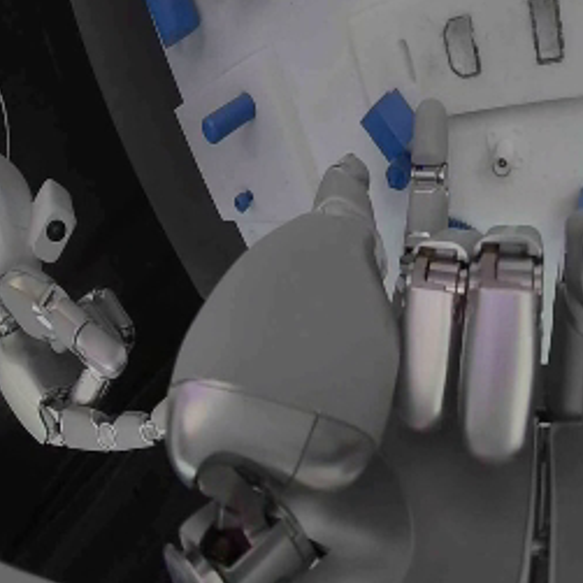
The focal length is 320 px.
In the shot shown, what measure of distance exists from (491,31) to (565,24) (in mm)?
32

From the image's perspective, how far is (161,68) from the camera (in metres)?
0.283

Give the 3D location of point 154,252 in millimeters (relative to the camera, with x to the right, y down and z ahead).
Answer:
(-479, -90, 1069)

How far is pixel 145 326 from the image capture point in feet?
3.555

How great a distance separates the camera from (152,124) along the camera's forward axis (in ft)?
1.177

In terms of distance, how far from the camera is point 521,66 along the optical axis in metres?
0.089

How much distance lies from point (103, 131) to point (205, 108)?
2.765 feet

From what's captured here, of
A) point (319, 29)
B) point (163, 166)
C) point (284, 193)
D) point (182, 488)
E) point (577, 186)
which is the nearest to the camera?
point (577, 186)

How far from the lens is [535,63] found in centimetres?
8.4

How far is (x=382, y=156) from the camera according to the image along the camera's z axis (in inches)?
6.79

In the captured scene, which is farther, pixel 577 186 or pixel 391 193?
pixel 391 193

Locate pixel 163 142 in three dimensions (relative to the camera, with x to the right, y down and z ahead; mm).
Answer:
(-163, -136, 360)

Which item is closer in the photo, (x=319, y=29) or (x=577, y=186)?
(x=577, y=186)

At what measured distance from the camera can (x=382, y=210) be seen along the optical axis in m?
0.197

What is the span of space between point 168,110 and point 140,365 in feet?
3.049

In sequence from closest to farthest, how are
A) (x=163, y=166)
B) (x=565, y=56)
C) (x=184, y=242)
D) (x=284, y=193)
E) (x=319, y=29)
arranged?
(x=565, y=56), (x=319, y=29), (x=284, y=193), (x=163, y=166), (x=184, y=242)

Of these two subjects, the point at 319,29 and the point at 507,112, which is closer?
the point at 507,112

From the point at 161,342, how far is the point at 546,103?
3.936 feet

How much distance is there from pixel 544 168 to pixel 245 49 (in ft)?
0.651

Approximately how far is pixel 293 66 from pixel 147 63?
0.221 m

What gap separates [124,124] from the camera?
424mm

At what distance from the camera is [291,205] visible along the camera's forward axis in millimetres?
236

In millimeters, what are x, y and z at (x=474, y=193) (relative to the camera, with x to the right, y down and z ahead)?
(99, -40, 146)
